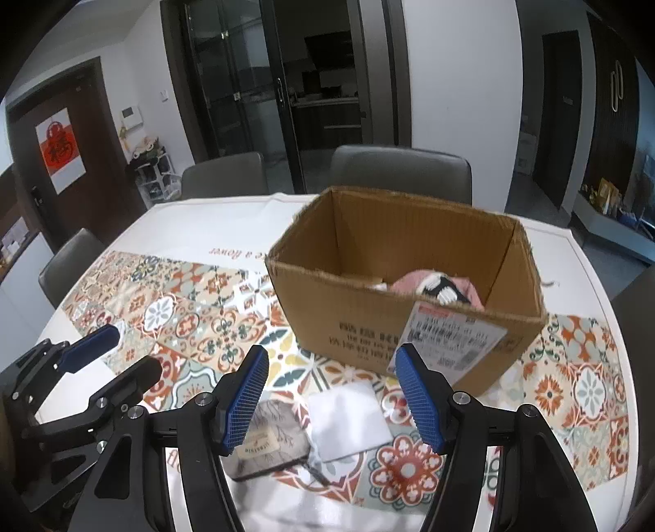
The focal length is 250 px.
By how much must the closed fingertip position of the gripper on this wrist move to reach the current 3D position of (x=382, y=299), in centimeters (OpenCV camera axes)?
(3.5, -2.4, 4.4)

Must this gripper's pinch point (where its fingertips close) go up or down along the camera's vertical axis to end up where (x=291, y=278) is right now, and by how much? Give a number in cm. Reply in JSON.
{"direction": "up", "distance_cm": 3.9}

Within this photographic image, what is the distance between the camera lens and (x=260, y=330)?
339 millimetres

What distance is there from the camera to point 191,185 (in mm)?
742

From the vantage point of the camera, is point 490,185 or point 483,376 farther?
point 490,185

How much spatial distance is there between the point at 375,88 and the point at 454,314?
57.40 inches

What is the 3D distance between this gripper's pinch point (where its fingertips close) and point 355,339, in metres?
0.10

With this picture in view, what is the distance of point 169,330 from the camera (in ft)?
1.16

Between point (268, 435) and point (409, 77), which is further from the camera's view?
point (409, 77)

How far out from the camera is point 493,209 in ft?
3.94

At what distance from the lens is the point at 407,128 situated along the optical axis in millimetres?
1071

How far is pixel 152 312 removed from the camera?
1.275 feet

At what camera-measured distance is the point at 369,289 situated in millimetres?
171

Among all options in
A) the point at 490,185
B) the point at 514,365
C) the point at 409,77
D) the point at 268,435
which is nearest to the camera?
the point at 268,435

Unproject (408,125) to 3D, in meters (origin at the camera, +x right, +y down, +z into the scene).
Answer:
(0.390, -0.792, 1.057)

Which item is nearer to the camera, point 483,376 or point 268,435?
point 483,376

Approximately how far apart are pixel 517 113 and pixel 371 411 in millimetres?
1398

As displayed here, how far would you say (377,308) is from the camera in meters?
0.18

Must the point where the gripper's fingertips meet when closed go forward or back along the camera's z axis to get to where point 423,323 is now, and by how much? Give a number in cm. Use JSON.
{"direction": "forward", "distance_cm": 4.4}

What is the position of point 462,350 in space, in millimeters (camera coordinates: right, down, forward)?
(105, 55, 177)

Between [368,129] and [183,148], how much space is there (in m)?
1.37

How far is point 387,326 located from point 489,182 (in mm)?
1351

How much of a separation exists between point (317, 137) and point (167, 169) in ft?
6.83

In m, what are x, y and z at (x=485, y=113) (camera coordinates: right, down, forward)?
(0.749, -0.817, 0.852)

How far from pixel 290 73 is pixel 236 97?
7.327 feet

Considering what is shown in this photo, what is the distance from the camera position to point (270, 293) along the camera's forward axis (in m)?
0.39

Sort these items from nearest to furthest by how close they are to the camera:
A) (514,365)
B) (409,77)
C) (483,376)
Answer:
(483,376) < (514,365) < (409,77)
